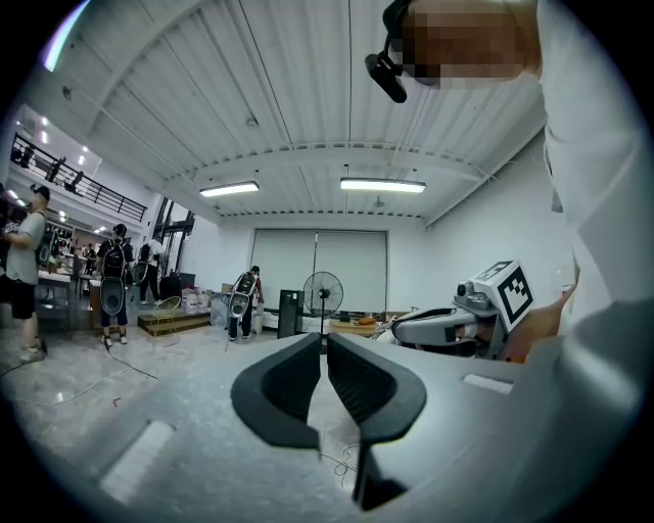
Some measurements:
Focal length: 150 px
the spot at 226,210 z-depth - 3.8 m
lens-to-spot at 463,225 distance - 2.3 m
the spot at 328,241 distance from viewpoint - 4.0 m
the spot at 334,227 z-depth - 3.8 m
